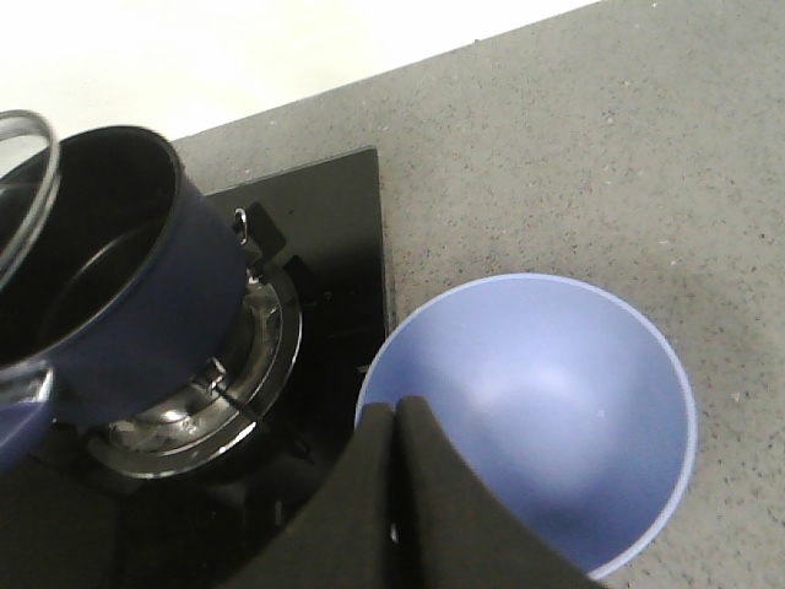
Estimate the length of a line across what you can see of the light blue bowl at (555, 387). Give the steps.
Real size ≈ 14.6 cm
Opposite edges: (421, 306), (683, 492)
Size in the image = √((683 − 421)² + (492 − 306)²) = 321 px
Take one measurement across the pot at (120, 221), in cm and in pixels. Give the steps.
Real size ≈ 17.1 cm
Opposite edges: (123, 127), (123, 416)
Size in the image = 416 − 127 = 289 px
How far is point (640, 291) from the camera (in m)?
0.364
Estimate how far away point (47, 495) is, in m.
0.410
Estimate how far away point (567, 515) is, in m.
0.300
